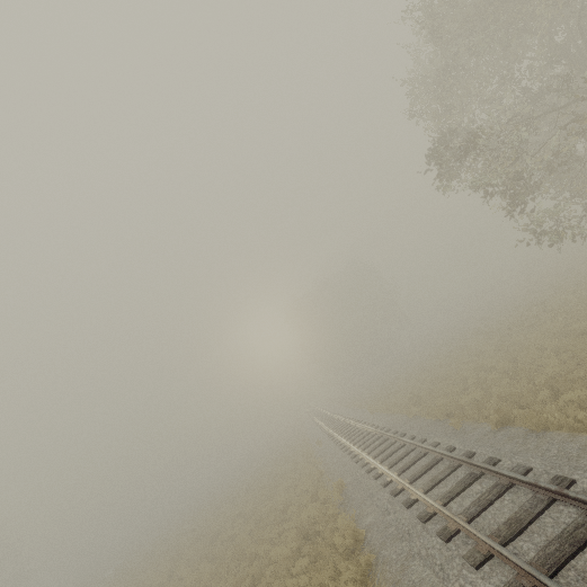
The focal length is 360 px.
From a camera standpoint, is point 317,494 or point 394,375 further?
point 394,375

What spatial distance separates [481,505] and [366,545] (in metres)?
3.87

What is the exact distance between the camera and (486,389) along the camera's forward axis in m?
16.1

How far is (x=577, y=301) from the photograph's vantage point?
18.8 metres

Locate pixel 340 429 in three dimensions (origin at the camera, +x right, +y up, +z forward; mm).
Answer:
(3624, -10469, 27599)

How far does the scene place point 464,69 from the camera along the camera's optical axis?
16386mm

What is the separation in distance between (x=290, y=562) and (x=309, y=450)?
18.0 meters

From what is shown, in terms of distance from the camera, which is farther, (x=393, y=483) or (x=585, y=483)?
(x=393, y=483)

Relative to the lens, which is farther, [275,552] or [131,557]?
[131,557]

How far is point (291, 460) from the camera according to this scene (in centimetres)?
3153

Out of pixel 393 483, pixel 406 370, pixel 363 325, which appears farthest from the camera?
pixel 363 325

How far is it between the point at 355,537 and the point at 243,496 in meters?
22.3

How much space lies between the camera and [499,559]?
20.2ft

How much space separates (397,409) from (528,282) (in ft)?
85.2

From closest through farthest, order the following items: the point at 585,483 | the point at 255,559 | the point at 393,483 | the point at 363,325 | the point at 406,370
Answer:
1. the point at 585,483
2. the point at 393,483
3. the point at 255,559
4. the point at 406,370
5. the point at 363,325

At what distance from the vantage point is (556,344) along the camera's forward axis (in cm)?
1566
